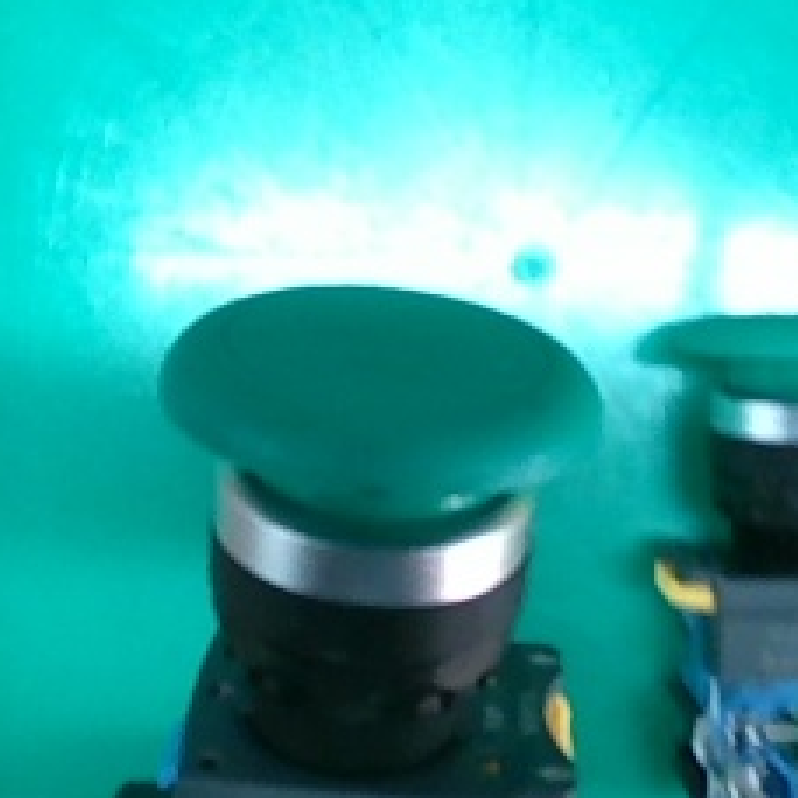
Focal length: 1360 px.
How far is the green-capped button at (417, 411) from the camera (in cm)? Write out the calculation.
Actual size ~ 4.1 cm
Opposite edges: (169, 411), (600, 411)
Size in the image = 600 - 169 = 431 px
Depth = focal length * actual size / size in the image = 1360 * 4.1 / 431 = 12.9 cm
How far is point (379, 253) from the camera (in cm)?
22.4
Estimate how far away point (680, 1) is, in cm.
22.4
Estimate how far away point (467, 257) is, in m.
0.225
